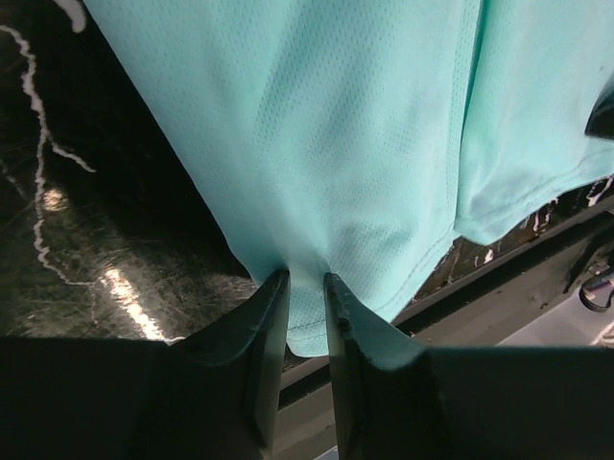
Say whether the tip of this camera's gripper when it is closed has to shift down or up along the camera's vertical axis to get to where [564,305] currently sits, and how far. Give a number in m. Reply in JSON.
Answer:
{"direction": "down", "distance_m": 0.062}

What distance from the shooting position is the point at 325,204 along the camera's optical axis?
5.03 inches

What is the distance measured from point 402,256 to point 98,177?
11.6 centimetres

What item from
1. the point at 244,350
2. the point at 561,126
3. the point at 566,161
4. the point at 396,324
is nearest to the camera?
the point at 244,350

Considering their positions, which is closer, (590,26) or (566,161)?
(590,26)

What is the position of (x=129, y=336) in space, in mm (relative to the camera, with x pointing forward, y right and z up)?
(131, -63, -37)

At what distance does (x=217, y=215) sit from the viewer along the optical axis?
11.6cm

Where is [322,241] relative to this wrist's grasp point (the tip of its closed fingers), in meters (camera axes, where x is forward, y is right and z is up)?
(-0.012, 0.007, 0.017)

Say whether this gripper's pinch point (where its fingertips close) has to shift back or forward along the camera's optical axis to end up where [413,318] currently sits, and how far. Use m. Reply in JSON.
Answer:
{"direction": "forward", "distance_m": 0.106}

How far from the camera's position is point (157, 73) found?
84mm

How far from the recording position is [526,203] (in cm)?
19.7

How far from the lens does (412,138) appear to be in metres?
0.13

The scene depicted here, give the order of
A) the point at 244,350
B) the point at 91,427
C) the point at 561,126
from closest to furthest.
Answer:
the point at 91,427 → the point at 244,350 → the point at 561,126

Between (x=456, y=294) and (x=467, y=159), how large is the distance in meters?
0.14

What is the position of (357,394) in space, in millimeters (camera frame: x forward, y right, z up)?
(65, 8, -28)

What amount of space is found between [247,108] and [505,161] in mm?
124

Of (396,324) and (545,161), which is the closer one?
(545,161)

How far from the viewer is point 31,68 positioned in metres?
0.07

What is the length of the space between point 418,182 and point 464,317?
18.5 cm

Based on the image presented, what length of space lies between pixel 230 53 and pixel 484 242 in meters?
0.16

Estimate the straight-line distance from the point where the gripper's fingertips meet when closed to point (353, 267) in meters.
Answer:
0.02

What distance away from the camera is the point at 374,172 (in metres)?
0.13

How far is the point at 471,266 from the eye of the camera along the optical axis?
0.24m

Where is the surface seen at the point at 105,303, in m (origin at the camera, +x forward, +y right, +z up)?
(0.117, -0.064, -0.022)

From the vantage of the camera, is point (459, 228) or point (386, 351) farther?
point (459, 228)

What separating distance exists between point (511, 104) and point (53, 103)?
0.15 m

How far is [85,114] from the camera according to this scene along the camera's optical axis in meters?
0.08
